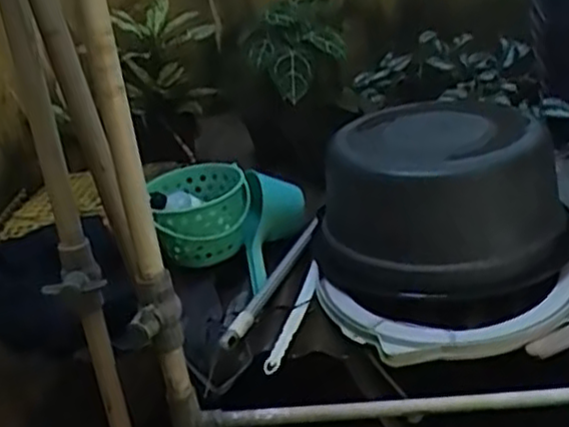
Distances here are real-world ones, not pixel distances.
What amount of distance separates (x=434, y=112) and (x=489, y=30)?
0.593m

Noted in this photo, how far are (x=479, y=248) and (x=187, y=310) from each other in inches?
18.79

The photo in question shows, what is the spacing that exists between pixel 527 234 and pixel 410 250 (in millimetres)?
170

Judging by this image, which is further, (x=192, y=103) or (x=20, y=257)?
(x=192, y=103)

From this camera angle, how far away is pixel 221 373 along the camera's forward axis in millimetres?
1098

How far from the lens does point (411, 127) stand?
120.4 cm

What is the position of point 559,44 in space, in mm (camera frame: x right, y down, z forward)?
(565, -347, 1515)

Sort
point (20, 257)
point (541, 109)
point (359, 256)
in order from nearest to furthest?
point (359, 256)
point (20, 257)
point (541, 109)

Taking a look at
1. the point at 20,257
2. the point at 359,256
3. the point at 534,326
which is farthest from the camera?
the point at 20,257

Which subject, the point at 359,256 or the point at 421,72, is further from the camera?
the point at 421,72

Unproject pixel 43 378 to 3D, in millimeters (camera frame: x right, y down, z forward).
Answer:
(-396, 272, 1256)

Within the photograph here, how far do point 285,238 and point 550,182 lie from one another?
1.540 ft

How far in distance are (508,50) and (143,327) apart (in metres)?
1.195

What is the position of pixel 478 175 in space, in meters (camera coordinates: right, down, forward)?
(0.277, -0.054, 1.057)

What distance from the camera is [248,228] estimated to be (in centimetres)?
130.1

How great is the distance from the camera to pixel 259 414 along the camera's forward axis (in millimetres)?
1024

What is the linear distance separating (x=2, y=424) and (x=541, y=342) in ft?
3.765

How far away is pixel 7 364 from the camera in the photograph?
48.59 inches

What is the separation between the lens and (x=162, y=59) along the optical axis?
159.6 centimetres

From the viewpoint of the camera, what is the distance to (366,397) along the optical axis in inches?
39.84

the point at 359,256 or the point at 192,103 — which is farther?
the point at 192,103

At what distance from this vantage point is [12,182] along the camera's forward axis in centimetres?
147.8

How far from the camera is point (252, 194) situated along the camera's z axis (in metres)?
1.312
